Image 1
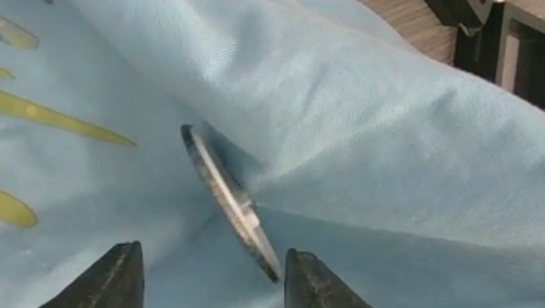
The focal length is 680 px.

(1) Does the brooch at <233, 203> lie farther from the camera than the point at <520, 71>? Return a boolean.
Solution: False
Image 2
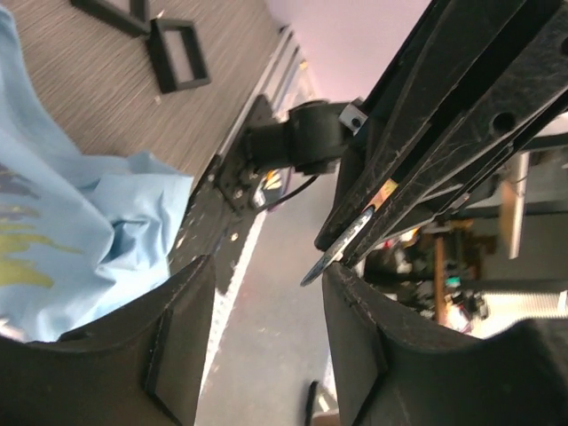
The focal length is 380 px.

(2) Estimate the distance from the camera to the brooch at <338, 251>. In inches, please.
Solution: 5.6 in.
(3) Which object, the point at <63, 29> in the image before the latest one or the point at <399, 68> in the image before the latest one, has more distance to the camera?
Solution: The point at <63, 29> in the image before the latest one.
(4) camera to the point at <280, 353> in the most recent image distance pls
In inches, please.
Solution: 22.3 in.
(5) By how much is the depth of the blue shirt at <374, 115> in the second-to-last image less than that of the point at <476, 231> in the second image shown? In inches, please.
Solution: 168.4 in.
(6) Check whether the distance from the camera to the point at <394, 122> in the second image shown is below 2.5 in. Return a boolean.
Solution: False
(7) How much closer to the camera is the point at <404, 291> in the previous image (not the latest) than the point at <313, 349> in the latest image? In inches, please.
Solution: 20.9 in.
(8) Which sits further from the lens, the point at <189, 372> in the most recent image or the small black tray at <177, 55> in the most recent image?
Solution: The small black tray at <177, 55> in the most recent image.
